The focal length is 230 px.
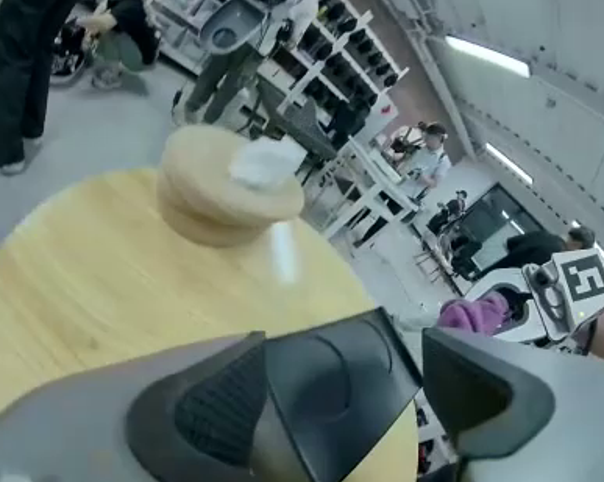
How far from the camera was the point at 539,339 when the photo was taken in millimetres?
177

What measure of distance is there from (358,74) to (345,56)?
333mm

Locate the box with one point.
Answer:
[337, 393]

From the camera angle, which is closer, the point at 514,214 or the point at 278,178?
the point at 278,178

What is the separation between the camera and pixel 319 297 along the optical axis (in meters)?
0.411

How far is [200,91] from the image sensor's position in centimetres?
174.1

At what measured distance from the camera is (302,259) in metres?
0.442

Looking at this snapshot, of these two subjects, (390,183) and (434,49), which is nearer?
(390,183)

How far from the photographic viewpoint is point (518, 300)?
216 millimetres

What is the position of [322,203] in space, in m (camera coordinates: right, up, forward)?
(0.230, 0.434, 2.690)

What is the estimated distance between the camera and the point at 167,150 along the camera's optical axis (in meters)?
0.240

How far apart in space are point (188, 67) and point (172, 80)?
14.68 inches

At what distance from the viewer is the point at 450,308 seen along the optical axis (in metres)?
0.221

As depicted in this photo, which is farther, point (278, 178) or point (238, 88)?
point (238, 88)

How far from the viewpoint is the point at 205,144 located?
0.926 feet

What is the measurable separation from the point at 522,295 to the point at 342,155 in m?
2.294

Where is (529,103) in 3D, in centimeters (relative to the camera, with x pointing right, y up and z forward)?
(321.0, 194.3, 207.1)

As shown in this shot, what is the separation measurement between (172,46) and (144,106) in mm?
1252
